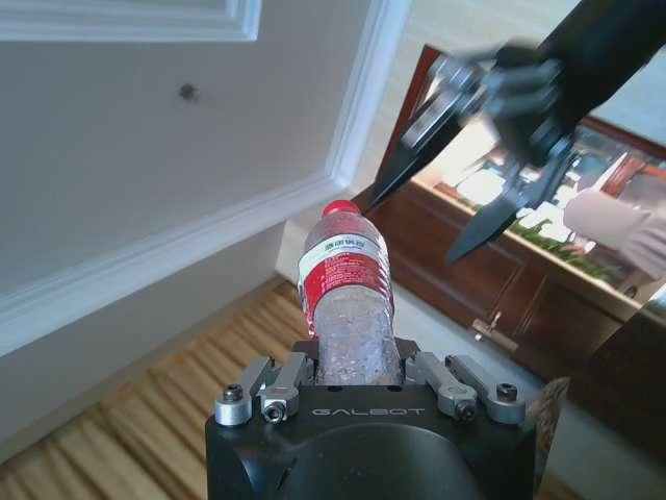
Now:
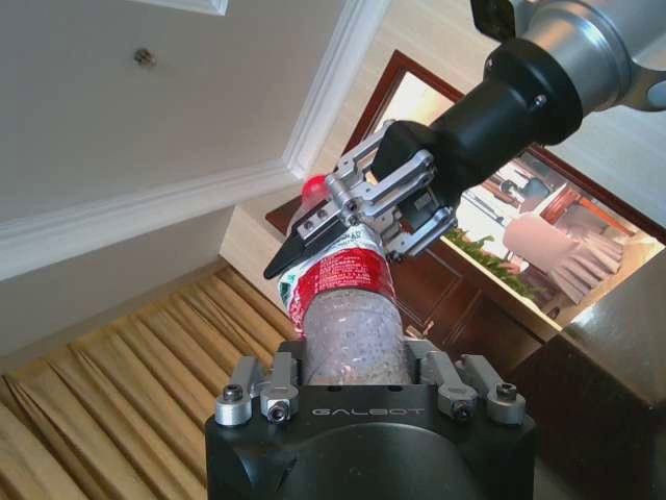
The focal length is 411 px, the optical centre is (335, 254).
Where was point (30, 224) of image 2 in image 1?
[106, 260]
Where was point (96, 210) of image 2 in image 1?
[160, 241]
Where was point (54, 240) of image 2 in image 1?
[128, 272]
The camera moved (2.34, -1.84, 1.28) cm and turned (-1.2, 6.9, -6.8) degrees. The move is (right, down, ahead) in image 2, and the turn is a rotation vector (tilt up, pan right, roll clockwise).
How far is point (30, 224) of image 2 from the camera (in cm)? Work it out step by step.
Same point in image 1: (106, 260)
Lens distortion: small
With the camera's turn undone = (106, 260) rotated by (1.2, -6.9, 6.8) degrees = (38, 219)
Shift in x = 38 - 30 = 8 px, too small to triangulate
Estimated depth: about 152.9 cm
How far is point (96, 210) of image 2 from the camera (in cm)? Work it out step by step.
Same point in image 1: (160, 241)
Lens distortion: small
With the camera's turn undone = (160, 241) rotated by (1.2, -6.9, 6.8) degrees = (101, 206)
Shift in x = 101 - 96 = 5 px, too small to triangulate
Estimated depth: about 173.7 cm
